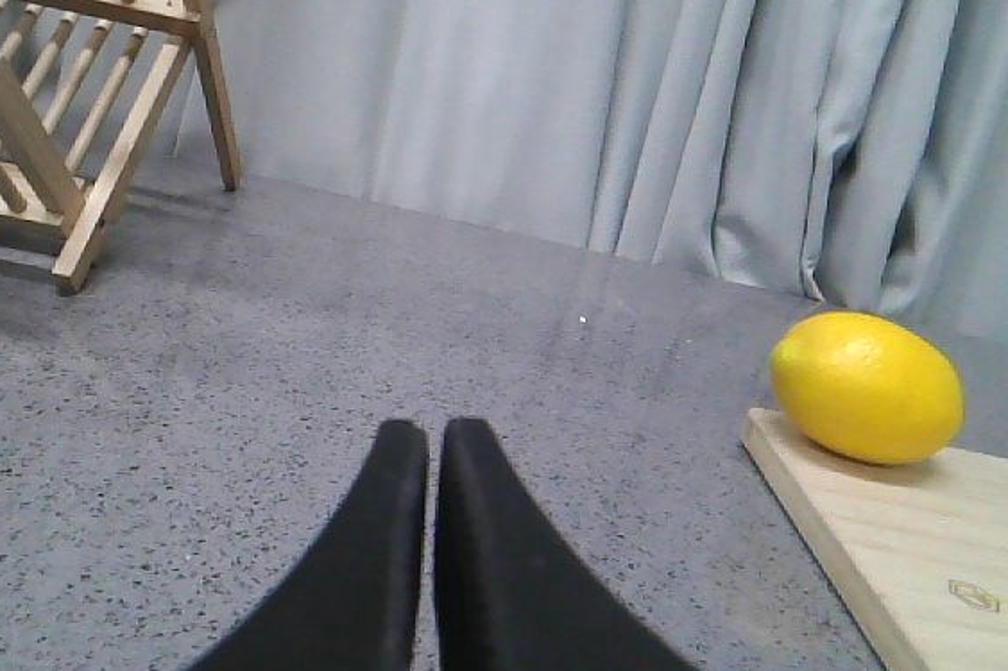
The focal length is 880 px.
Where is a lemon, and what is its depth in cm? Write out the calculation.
Location: (867, 387)
Endpoints: (835, 453), (899, 325)
Apparent size = √((899 - 835)² + (453 - 325)²) = 143 px
Physical size ≈ 6.4 cm
Depth = focal length · physical size / apparent size = 880 · 6.4 / 143 = 39.4 cm
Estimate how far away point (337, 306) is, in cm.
51.4
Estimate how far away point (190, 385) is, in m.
0.38
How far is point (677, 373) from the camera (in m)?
0.52
